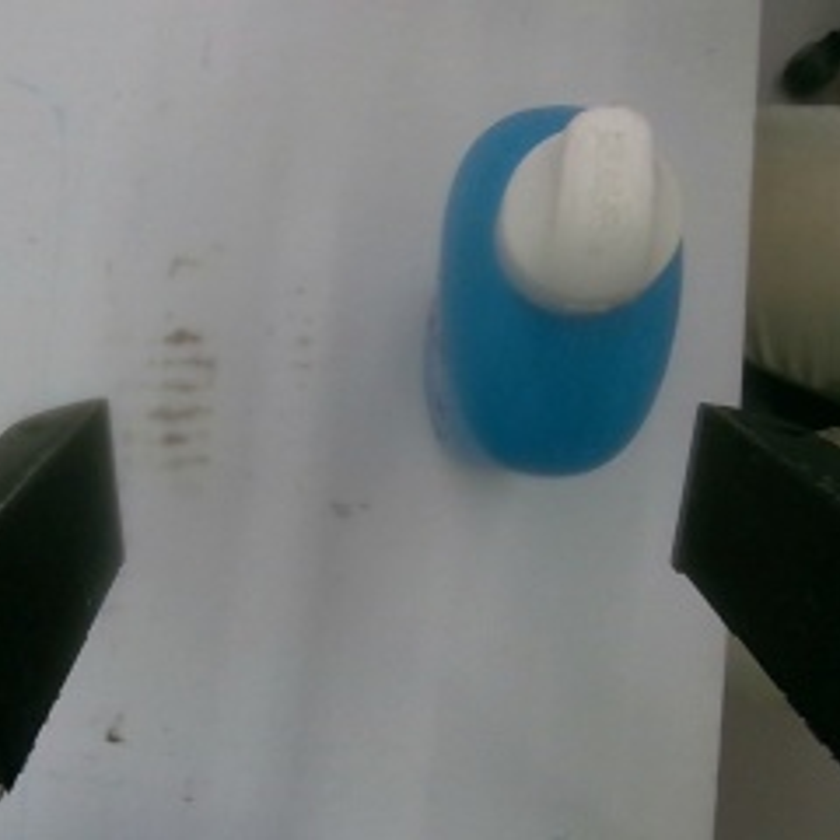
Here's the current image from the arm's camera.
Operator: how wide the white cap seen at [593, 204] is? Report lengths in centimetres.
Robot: 3.2 cm.
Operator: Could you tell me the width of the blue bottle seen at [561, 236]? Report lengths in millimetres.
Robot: 50 mm.
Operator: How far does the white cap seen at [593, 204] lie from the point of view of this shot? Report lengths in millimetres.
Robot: 133 mm.
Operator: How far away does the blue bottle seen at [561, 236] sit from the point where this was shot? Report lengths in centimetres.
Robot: 13.6 cm.
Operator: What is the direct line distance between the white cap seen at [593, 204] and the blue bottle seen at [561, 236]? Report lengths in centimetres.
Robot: 0.7 cm.
